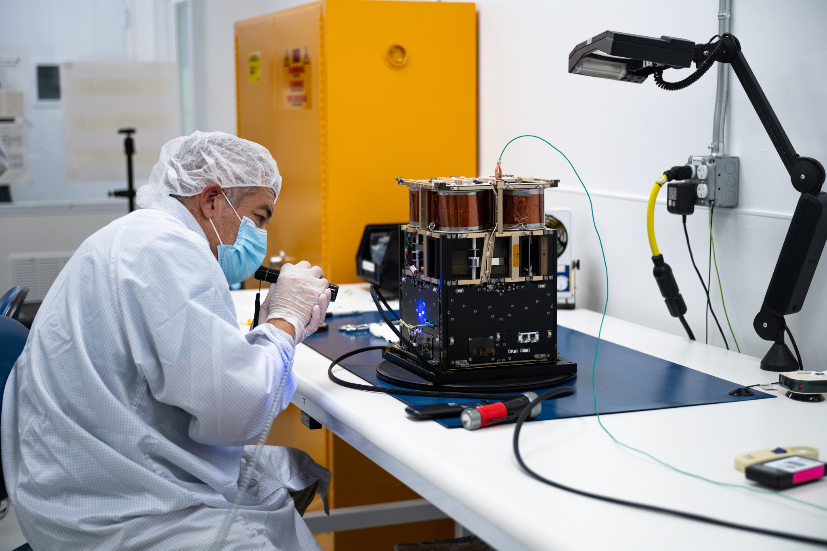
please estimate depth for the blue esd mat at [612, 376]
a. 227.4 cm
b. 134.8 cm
a
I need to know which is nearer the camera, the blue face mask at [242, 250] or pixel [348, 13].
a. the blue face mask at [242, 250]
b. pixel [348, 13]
a
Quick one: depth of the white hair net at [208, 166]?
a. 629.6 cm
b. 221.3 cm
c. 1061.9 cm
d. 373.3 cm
b
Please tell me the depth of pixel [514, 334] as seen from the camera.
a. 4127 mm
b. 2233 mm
b
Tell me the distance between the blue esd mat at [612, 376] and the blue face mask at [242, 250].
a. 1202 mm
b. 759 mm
b
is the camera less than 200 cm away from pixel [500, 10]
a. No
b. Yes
a
